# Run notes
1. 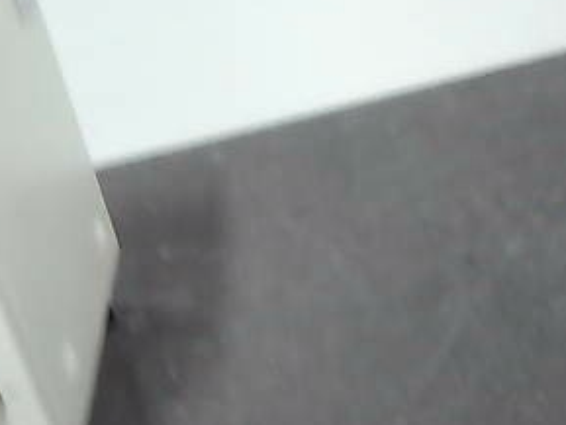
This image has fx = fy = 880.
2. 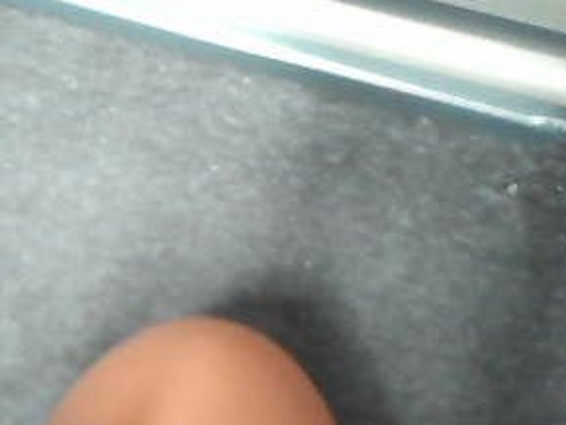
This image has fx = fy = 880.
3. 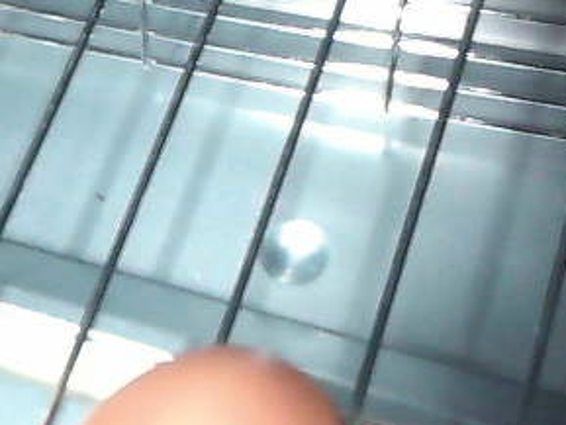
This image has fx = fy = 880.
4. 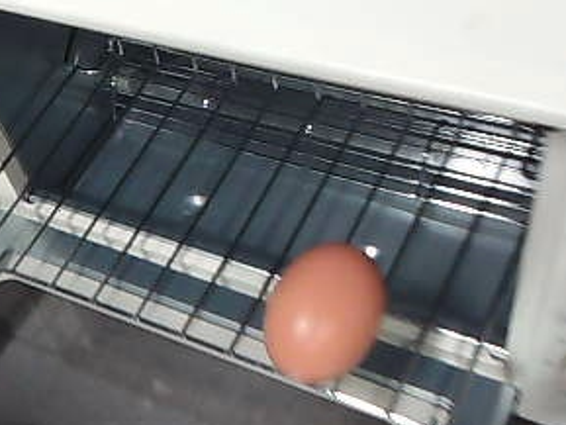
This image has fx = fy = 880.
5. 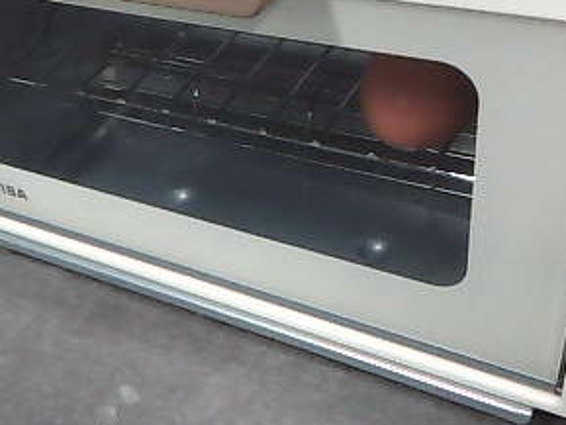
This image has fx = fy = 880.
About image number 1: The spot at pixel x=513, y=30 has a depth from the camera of seventy-four centimetres.
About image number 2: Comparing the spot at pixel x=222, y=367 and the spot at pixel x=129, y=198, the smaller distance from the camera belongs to the spot at pixel x=222, y=367.
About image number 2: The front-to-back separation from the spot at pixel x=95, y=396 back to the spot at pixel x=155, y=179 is four centimetres.
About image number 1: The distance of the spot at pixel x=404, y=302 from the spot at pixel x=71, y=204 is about eighteen centimetres.
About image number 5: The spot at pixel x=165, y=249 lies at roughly thirty-seven centimetres from the camera.
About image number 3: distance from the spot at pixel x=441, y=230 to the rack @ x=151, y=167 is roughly seven centimetres
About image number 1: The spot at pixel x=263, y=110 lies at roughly seventy-five centimetres from the camera.
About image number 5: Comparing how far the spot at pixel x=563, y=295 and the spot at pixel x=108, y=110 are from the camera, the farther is the spot at pixel x=108, y=110.
